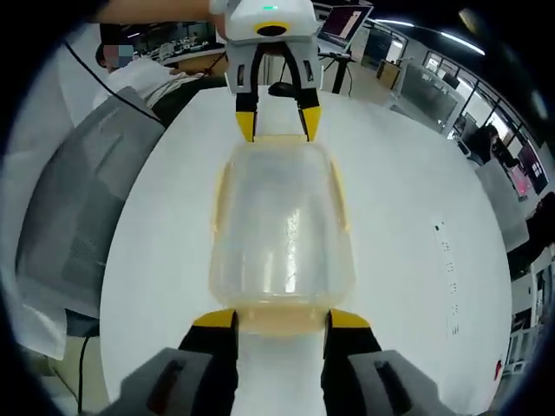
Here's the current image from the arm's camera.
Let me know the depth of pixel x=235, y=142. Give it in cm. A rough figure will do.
32 centimeters.
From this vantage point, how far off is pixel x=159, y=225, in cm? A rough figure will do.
23 centimeters.
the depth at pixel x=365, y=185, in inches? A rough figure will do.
11 inches.
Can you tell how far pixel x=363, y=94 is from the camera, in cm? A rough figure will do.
208 centimeters.
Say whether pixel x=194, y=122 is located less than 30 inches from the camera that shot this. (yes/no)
Yes.
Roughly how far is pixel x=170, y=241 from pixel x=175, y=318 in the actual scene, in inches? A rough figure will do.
4 inches.
